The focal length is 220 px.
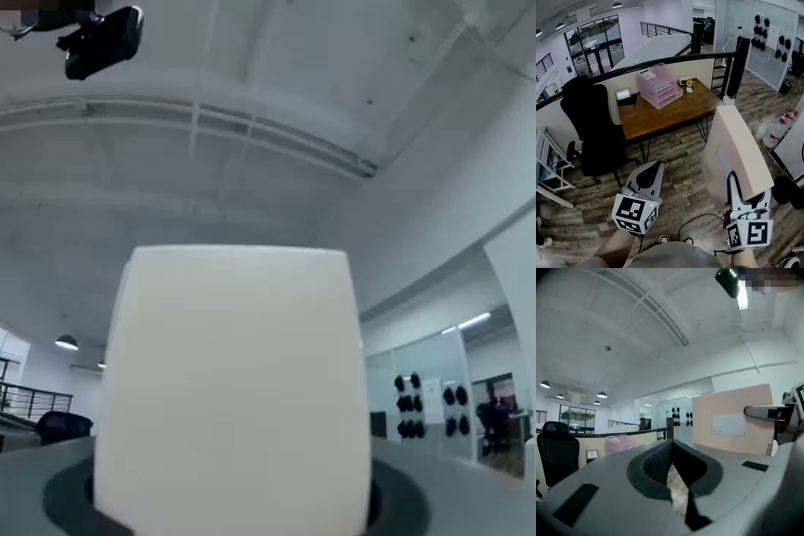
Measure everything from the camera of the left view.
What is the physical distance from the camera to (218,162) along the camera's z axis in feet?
7.903

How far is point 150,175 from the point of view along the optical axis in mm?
2458

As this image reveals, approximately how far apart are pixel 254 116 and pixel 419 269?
175.6cm

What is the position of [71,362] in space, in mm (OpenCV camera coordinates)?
(-6723, 3041, 5486)

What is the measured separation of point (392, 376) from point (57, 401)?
9.568 meters

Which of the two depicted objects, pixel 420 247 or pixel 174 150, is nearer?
pixel 420 247

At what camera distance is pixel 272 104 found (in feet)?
5.624

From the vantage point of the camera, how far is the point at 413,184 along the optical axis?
1.773 meters

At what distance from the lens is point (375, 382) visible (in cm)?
381.0

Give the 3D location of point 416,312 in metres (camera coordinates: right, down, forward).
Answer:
(2.452, 0.639, 3.367)

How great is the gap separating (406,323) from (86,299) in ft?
22.635

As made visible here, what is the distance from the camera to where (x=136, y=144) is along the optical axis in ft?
6.892

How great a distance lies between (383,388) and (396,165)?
3.606 metres

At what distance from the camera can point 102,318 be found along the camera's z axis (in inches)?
201.46

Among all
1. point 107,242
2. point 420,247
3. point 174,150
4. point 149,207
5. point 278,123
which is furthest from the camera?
point 107,242

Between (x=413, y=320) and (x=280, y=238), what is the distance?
2.568 metres

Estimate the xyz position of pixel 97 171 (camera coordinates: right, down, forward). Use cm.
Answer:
(-202.7, -128.8, 226.1)

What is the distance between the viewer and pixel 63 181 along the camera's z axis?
7.379 ft

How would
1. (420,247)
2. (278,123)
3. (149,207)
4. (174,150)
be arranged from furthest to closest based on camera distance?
1. (149,207)
2. (174,150)
3. (278,123)
4. (420,247)

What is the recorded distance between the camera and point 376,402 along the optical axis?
11.817 feet

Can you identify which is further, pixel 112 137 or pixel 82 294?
pixel 82 294

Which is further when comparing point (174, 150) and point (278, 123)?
point (174, 150)

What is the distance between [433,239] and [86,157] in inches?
137.34
